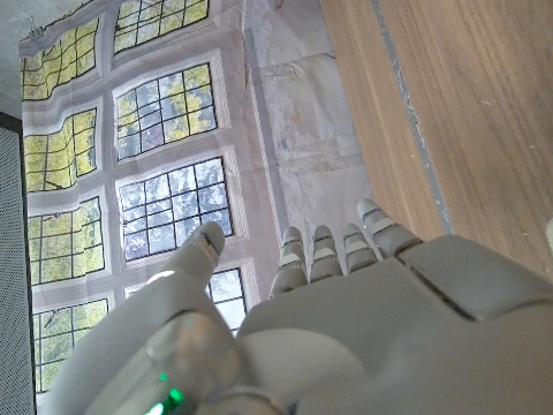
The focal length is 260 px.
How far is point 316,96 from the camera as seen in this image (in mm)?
580

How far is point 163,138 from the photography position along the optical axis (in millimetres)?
621

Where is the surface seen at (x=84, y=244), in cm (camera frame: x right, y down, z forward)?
(-48.0, 8.7, 65.6)

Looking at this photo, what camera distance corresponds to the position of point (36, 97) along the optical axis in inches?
31.49

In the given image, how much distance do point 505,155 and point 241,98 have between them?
53.1 cm

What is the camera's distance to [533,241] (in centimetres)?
15.5

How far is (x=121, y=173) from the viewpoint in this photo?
637mm

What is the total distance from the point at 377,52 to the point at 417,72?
110 mm

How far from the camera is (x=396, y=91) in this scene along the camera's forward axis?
30.3cm

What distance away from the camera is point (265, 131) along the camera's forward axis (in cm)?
57.6

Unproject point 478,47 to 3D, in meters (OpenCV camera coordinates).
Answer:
(0.132, -0.095, 0.165)

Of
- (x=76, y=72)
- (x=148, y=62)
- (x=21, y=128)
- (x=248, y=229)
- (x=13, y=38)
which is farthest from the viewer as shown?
(x=21, y=128)

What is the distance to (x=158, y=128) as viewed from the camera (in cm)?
63.0

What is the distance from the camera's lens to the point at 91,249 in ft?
2.094

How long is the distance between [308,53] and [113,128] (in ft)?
1.682

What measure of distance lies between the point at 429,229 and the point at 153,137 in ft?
1.985

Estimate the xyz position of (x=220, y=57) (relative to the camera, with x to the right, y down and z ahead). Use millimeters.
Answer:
(-133, -332, 629)

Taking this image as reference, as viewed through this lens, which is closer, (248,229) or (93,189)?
(248,229)

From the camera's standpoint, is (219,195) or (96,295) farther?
(96,295)

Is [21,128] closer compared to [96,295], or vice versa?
[96,295]

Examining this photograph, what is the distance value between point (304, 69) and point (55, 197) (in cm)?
72.5

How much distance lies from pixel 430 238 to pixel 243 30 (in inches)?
23.57

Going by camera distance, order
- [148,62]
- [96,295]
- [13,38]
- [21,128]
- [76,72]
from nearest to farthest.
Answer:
[96,295]
[148,62]
[76,72]
[13,38]
[21,128]
